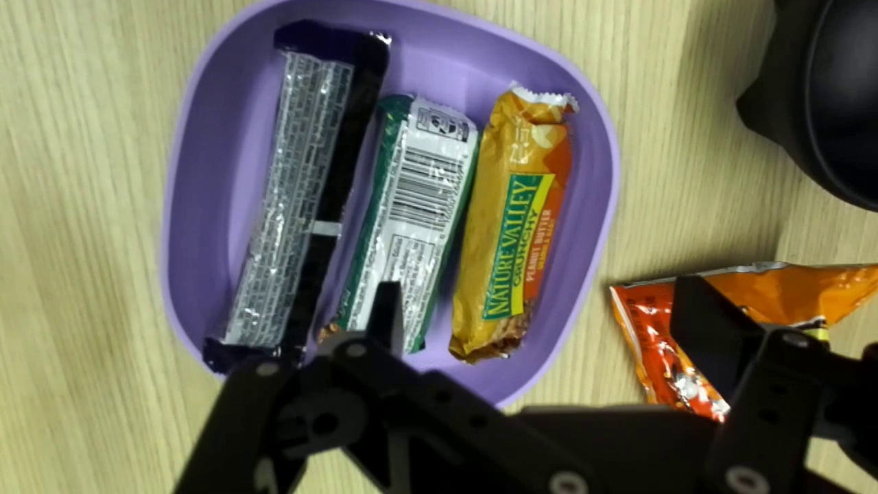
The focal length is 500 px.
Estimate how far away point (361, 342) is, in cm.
11.4
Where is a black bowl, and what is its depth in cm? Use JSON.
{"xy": [809, 101], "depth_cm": 18.5}
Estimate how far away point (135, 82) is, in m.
0.212
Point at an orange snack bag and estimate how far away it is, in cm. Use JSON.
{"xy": [800, 297], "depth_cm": 22.8}
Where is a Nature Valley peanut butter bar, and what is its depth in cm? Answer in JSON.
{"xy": [525, 158], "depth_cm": 20.0}
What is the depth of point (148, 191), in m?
0.226
